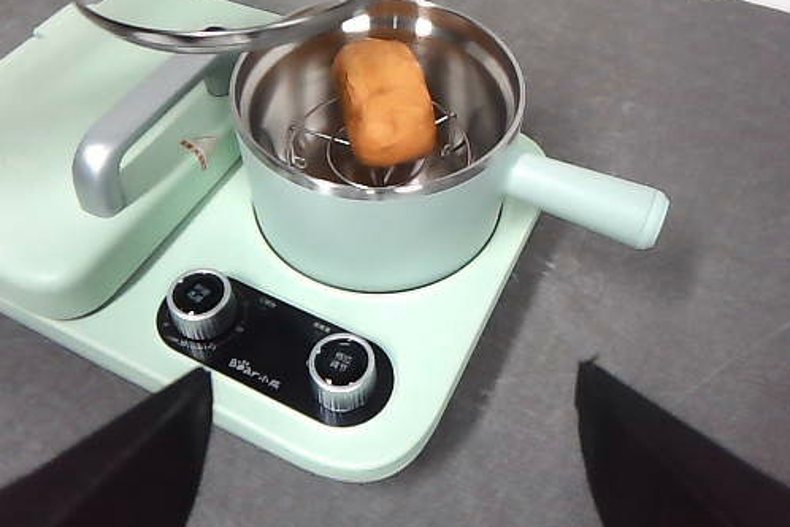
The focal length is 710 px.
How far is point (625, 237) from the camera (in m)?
0.36
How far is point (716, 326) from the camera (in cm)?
44.9
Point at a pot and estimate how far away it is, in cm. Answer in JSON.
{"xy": [357, 227], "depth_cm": 35.3}
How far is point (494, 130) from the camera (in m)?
0.39
